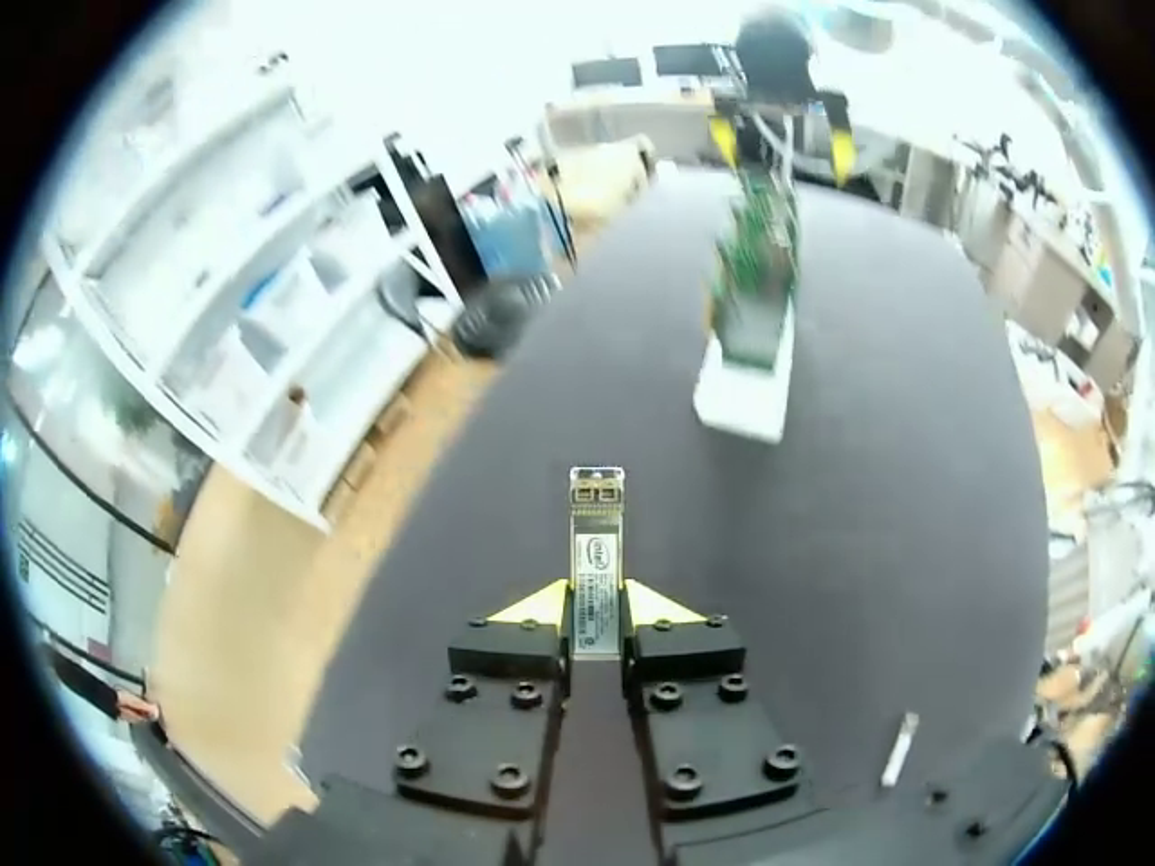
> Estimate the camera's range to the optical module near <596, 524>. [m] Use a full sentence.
In this image, the depth of the optical module near <596, 524> is roughly 0.113 metres.
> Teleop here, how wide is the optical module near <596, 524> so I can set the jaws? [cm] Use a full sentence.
To fit around the optical module near <596, 524>, the fingers should spread 1.6 centimetres.
